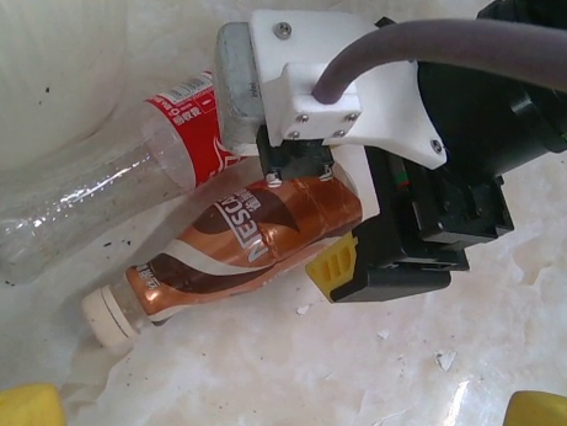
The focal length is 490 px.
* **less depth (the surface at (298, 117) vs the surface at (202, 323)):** surface at (298, 117)
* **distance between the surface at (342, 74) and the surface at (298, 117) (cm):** 1.8
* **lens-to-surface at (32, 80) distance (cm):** 25.4
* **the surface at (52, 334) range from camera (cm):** 27.0
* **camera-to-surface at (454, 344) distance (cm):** 31.2
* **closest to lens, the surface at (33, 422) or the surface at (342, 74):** surface at (33, 422)
